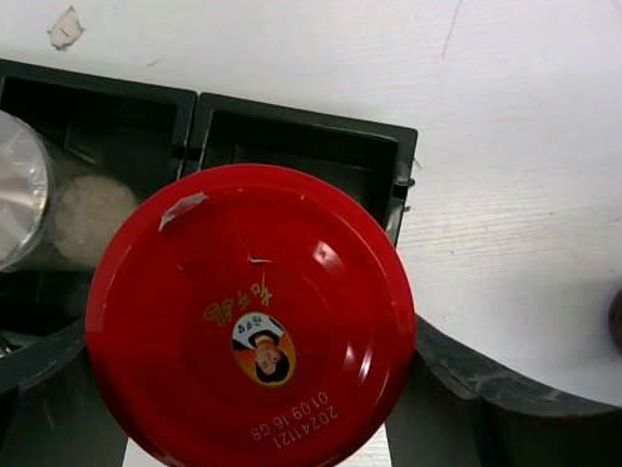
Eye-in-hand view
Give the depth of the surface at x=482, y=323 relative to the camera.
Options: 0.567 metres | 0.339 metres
0.339 metres
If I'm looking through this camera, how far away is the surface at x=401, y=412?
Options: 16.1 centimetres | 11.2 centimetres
11.2 centimetres
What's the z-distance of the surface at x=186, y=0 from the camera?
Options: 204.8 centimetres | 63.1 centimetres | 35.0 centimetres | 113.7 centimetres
35.0 centimetres
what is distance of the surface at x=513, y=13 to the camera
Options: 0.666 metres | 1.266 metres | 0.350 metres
0.350 metres
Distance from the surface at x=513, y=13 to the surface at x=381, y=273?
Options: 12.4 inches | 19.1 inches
12.4 inches
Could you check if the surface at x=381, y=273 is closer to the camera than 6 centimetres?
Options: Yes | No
No
